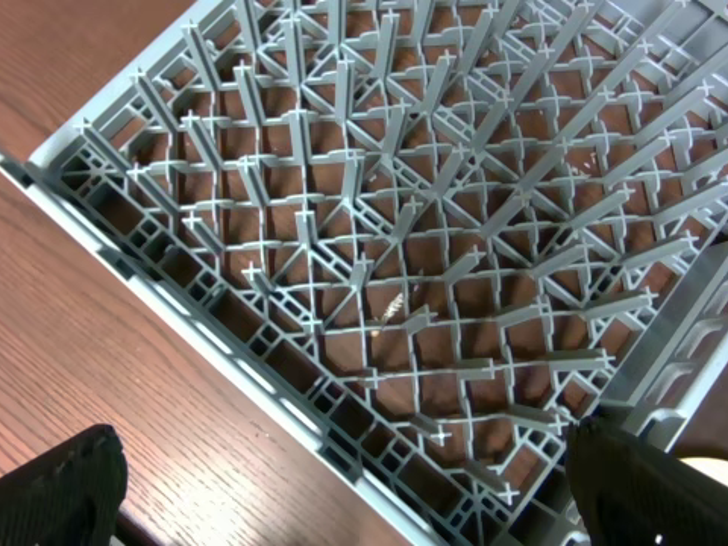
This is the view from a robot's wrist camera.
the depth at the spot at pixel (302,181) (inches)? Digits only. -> 16.3
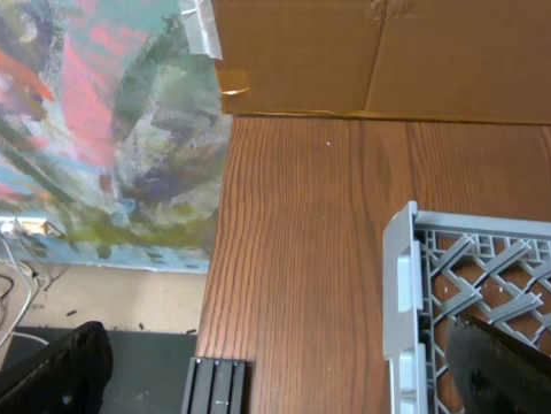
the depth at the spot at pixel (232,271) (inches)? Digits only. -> 18.0
